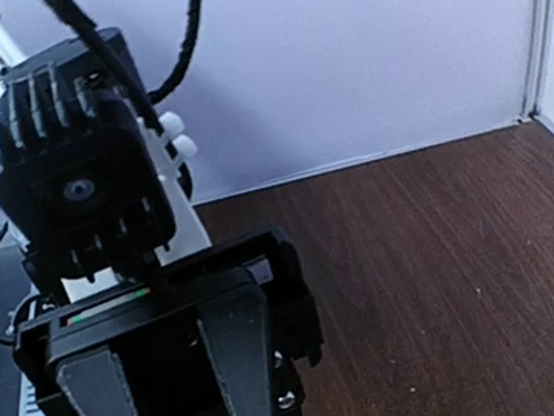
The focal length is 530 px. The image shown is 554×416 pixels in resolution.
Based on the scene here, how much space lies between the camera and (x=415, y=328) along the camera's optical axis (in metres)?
0.551

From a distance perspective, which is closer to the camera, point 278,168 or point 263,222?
point 263,222

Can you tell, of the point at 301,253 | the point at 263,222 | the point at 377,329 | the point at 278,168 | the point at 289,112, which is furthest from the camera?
the point at 278,168

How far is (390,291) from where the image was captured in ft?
1.947

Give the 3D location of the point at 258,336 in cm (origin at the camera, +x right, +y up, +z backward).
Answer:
(-0.5, -3.5, -14.1)

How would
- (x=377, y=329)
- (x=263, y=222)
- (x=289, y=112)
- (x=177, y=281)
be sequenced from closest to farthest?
(x=177, y=281), (x=377, y=329), (x=263, y=222), (x=289, y=112)

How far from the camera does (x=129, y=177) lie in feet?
0.376

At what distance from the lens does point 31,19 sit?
0.577m

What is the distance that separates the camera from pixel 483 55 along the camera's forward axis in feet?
2.569

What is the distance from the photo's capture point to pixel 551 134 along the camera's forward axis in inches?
30.79

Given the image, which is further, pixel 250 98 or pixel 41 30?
pixel 250 98

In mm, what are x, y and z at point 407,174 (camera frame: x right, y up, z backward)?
(188, 47, -743)

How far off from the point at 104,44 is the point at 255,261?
0.086 m

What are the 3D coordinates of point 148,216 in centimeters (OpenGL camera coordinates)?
(-3.1, -0.2, -12.5)

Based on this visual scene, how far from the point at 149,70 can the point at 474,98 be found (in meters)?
0.524

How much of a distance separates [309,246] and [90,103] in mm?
574

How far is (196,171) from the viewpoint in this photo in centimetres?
77.6

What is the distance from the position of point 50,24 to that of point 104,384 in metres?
0.582

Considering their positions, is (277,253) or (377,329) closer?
(277,253)

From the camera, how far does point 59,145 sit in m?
0.099

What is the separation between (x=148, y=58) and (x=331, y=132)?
0.299 metres

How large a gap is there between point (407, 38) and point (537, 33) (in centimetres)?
24.4

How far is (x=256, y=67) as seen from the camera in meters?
0.701
